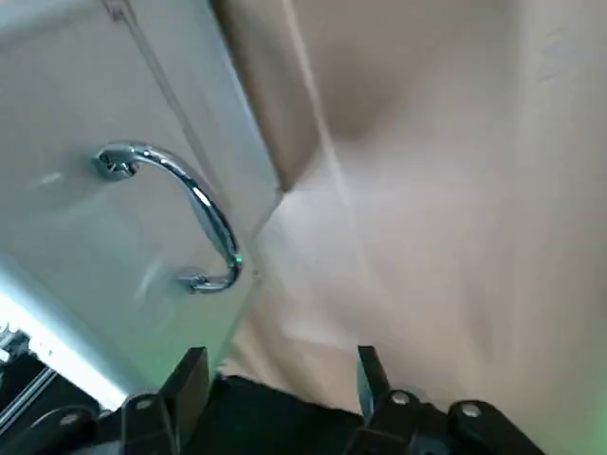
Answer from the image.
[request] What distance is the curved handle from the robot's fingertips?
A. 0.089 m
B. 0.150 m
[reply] B.
